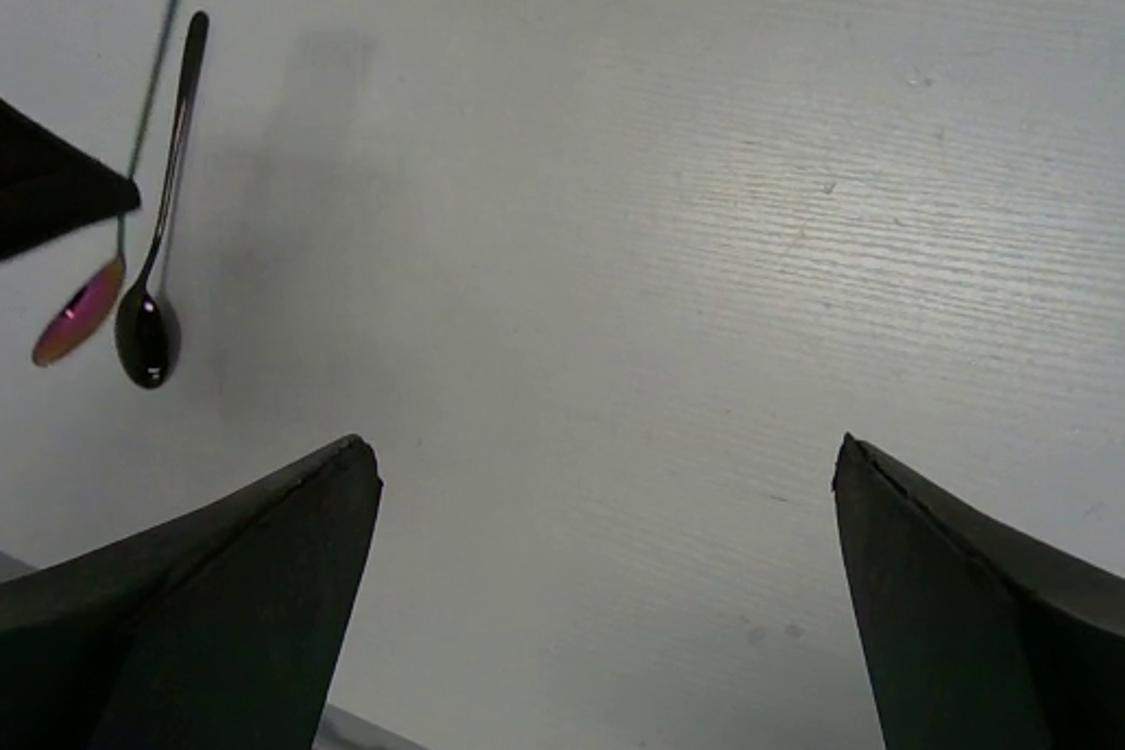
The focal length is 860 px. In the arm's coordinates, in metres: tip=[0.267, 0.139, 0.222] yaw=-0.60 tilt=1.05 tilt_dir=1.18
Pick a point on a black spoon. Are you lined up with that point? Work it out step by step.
Black spoon: pixel (144, 328)
Where the gripper would land if it went straight down: (801, 464)
Offset right in the image ≈ -0.346 m
Offset up in the image ≈ 0.069 m
Image right, in the arm's axes = (cos(yaw), sin(yaw)) = (cos(-0.60), sin(-0.60)) = (0.825, -0.565)
Image up, in the arm's axes = (-sin(yaw), cos(yaw)) = (0.565, 0.825)
Move = offset right * image right + offset up * image up = -0.346 * (0.825, -0.565) + 0.069 * (0.565, 0.825) = (-0.246, 0.252) m
Target = tip + move = (0.267, 0.139) + (-0.246, 0.252) = (0.021, 0.391) m
Length of the move = sqrt((-0.246)^2 + 0.252^2) = 0.352 m
Lined up (within 0.02 m)? 0.352 >= 0.02, so no
